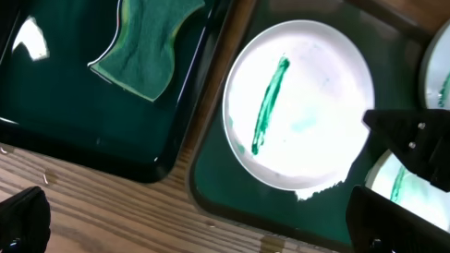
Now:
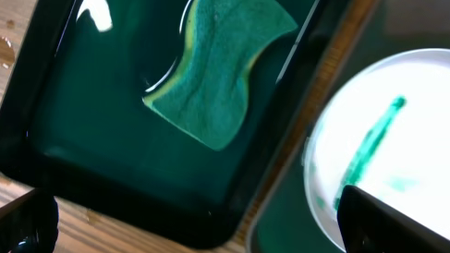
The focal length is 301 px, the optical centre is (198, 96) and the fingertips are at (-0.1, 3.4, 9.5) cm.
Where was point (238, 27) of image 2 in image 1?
[161, 3]
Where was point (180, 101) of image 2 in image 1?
[121, 61]
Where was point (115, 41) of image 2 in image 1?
[63, 22]
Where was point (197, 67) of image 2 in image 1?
[132, 34]
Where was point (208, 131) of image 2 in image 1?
[144, 84]
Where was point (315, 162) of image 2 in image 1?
[231, 116]
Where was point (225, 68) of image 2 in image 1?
[154, 33]
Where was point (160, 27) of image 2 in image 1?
[99, 11]
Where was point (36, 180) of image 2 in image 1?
out of view
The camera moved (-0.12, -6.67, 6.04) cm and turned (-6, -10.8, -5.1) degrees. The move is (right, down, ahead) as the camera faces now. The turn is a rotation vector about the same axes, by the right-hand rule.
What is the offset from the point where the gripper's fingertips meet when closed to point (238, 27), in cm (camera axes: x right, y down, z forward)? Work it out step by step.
Same point in image 1: (161, 3)
Lens distortion: small
With the camera's turn undone = (161, 3) rotated by (6, 10.8, 5.1) degrees = (228, -33)
Parallax in y = -33 - 27 = -60 px
Pixels from centre = -33 - 96 = -129 px
Depth = (focal length × move down - pixels from centre × move ahead) / parallax = (301 × (-6.67) - (-129) × 6.04) / (-60) = (-2007.67 - (-779.16)) / (-60) = -1228.51 / (-60) = 20.5 cm
Right of the camera = (x - centre x) × depth / focal length = (238 - 198) × 20.5 / 301 = 2.7 cm
Down from the camera = (y - centre y) × depth / focal length = (27 - 96) × 20.5 / 301 = -4.7 cm
From the fingertips = (right, down, depth) - fingertips = (2.7, -4.7, 20.5) - (-0.1, 3.4, 9.5) = (2.8, -8.1, 11.0) cm
Is that point where the fingertips would close? no
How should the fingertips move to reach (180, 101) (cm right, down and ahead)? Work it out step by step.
Same point in image 1: (121, 61)
Lens distortion: small
With the camera's turn undone = (121, 61) rotated by (6, 10.8, 5.1) degrees = (183, 26)
Parallax in y = 26 - 101 = -75 px
Pixels from centre = 26 - 96 = -70 px
Depth = (focal length × move down - pixels from centre × move ahead) / parallax = (301 × (-6.67) - (-70) × 6.04) / (-75) = (-2007.67 - (-422.8)) / (-75) = -1584.87 / (-75) = 21.1 cm
Right of the camera = (x - centre x) × depth / focal length = (180 - 198) × 21.1 / 301 = -1.3 cm
Down from the camera = (y - centre y) × depth / focal length = (101 - 96) × 21.1 / 301 = 0.4 cm
From the fingertips = (right, down, depth) - fingertips = (-1.3, 0.4, 21.1) - (-0.1, 3.4, 9.5) = (-1.2, -3.0, 11.6) cm
Is that point where the fingertips would close? no
